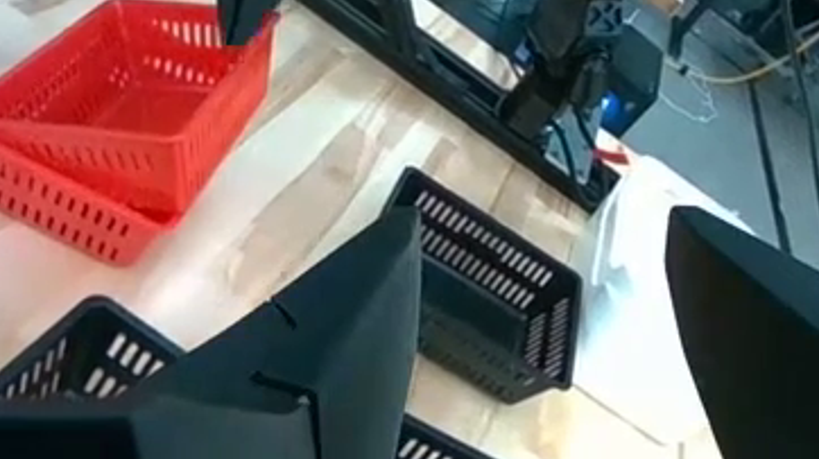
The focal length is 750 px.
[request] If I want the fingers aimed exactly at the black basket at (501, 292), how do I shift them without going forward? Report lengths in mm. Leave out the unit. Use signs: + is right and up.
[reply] -5, -249
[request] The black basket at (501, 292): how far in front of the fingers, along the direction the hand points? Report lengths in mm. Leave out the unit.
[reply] 370
